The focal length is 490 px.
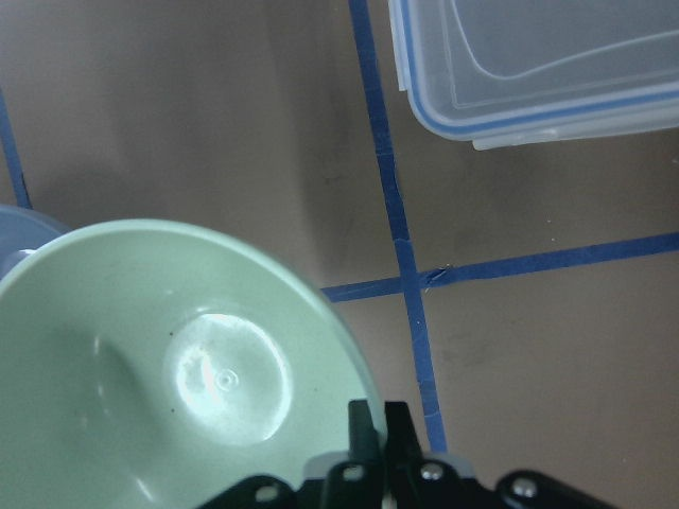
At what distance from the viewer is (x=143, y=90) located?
30.1 centimetres

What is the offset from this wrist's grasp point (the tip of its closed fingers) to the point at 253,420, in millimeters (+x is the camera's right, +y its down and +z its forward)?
(-47, 5, 29)

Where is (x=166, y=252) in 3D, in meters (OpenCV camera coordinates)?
(-0.058, 0.001, 0.159)

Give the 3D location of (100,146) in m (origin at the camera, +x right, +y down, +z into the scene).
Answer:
(-0.157, -0.067, 0.312)

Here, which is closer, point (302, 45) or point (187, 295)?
point (187, 295)

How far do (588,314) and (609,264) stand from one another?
30 mm

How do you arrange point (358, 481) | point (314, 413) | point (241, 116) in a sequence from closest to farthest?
point (358, 481), point (314, 413), point (241, 116)

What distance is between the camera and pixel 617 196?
0.265 m

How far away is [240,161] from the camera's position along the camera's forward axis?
298mm

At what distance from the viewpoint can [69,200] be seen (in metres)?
0.322

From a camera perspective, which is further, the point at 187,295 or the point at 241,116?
the point at 241,116

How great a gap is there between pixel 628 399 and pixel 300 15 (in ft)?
0.949

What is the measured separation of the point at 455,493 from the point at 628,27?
24.9 cm

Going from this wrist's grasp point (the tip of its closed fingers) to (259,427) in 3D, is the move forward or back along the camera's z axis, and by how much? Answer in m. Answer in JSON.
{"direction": "forward", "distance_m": 0.029}

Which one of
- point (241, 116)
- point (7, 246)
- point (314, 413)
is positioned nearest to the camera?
point (314, 413)

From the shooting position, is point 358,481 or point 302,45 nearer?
point 358,481

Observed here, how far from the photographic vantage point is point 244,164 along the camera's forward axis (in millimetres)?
298

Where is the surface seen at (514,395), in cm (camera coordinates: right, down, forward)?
(10.0, 8.6, 29.3)

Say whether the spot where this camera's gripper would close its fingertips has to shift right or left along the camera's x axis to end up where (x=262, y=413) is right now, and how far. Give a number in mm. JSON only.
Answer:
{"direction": "left", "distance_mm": 43}

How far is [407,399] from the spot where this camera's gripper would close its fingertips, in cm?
15.1

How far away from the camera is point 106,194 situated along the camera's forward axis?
1.039 ft

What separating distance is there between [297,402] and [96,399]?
75mm

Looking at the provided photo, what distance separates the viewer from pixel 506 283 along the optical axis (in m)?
0.283

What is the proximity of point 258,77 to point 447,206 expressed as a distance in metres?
0.133

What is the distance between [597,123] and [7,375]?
23.3 cm

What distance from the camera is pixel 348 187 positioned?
28.9 cm

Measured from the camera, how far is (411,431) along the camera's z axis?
136 mm
